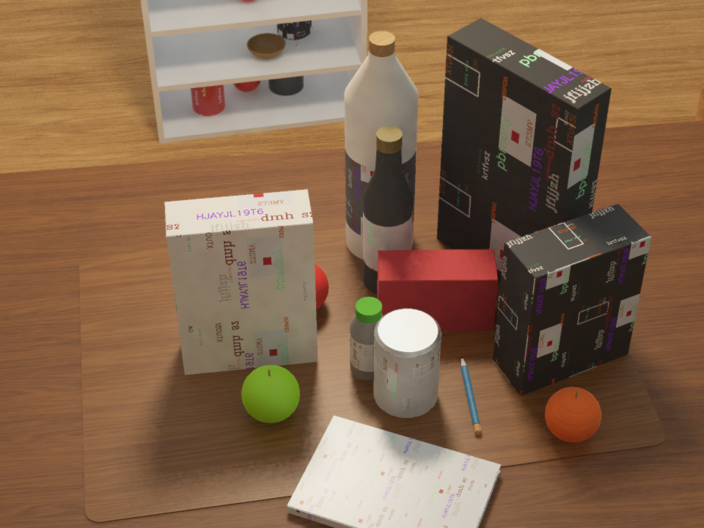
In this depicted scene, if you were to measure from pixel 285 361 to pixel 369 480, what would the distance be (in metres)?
0.205

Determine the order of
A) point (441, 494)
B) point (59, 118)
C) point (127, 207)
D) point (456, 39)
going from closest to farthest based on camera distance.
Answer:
point (441, 494)
point (456, 39)
point (127, 207)
point (59, 118)

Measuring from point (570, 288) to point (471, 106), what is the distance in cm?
25.5

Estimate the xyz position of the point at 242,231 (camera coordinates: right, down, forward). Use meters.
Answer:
(-0.118, -0.035, 1.416)

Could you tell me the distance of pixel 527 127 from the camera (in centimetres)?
148.9

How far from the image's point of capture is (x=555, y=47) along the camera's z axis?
351.9 centimetres

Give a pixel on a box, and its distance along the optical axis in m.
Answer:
(243,280), 1.465 m

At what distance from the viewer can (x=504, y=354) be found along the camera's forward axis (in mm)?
1534

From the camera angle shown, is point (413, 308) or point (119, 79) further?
point (119, 79)

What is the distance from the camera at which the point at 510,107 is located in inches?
58.84

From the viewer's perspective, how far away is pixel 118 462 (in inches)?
57.57

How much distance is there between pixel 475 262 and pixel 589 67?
2005mm

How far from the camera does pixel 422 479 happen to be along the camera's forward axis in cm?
142.8

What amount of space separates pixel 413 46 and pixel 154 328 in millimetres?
2062

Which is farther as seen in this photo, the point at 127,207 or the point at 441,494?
the point at 127,207

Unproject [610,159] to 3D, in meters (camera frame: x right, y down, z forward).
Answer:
(0.363, -0.147, 1.854)

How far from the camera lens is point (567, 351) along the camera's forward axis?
1515 mm

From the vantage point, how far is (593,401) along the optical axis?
145.6cm
